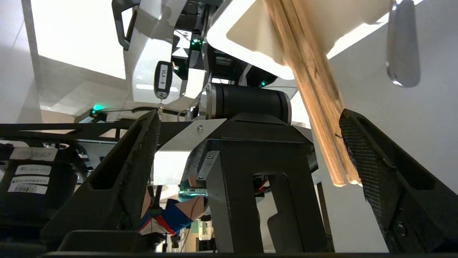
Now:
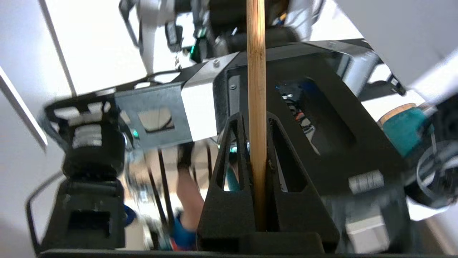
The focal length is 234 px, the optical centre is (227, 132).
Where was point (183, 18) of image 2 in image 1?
[180, 32]
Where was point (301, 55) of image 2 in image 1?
[285, 143]
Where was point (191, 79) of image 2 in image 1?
[169, 142]
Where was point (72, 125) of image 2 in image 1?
[16, 158]
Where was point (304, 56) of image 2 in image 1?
[288, 145]
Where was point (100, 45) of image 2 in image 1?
[79, 14]
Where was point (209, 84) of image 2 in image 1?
[187, 152]
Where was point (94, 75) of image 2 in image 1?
[63, 40]
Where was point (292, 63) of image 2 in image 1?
[274, 150]
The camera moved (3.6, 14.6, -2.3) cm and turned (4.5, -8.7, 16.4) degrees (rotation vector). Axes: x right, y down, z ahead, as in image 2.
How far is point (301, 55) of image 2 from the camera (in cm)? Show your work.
Match in image 1: (285, 143)
Lens distortion: small
Without the rotation = (285, 143) rotated by (-4.5, 8.7, -16.4) degrees = (328, 139)
Parallax in y = 139 - 55 = 84 px
Pixels from centre = 139 - 132 = 7 px
Depth = (focal length · move down - pixels from centre · move ahead) / parallax = (234 · 14.6 - 7 · (-2.3)) / 84 = (3416.4 - (-16.1)) / 84 = 3432.5 / 84 = 40.9 cm
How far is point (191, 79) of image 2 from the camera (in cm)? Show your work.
Match in image 1: (169, 142)
Lens distortion: small
Without the rotation = (169, 142) rotated by (-4.5, 8.7, -16.4) degrees = (212, 171)
Parallax in y = 171 - 79 = 92 px
Pixels from centre = 171 - 132 = 39 px
Depth = (focal length · move down - pixels from centre · move ahead) / parallax = (234 · 14.6 - 39 · (-2.3)) / 92 = (3416.4 - (-89.7)) / 92 = 3506.1 / 92 = 38.1 cm
